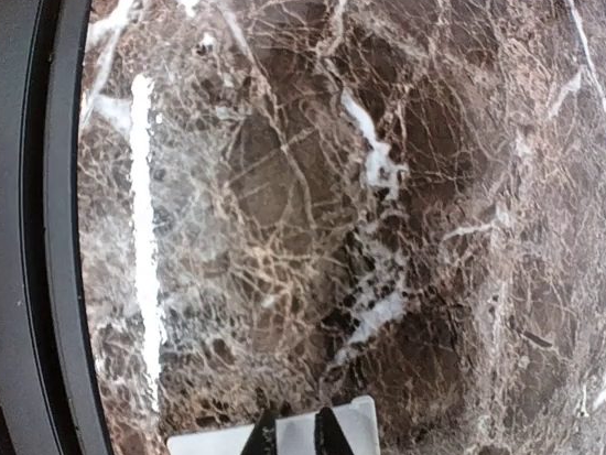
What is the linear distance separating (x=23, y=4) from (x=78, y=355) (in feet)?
0.376

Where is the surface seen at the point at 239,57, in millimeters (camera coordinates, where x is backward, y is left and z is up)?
(-97, 18, 47)

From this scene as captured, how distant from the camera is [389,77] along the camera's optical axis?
104 mm

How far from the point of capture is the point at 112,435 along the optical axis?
92 millimetres

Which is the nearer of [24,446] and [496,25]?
[24,446]

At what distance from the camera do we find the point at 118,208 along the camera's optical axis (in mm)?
93

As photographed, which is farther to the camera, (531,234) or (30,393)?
(531,234)

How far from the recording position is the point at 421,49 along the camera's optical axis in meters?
0.105

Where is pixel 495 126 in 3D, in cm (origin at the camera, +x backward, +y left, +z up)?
(-10.9, -6.3, 3.3)

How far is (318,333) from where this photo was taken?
0.330 feet

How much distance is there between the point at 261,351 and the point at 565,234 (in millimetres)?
112

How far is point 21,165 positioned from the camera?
0.290 feet

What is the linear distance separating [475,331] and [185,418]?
3.61 inches

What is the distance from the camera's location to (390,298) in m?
0.104

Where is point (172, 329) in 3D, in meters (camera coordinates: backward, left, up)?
(-0.095, 0.035, -0.028)

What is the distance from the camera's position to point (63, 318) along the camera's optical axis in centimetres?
9.0

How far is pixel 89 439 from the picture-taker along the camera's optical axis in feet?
0.297

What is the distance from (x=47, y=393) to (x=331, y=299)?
9.2cm

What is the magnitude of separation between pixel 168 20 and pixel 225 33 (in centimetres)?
1.8

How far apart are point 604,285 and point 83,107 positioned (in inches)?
7.65
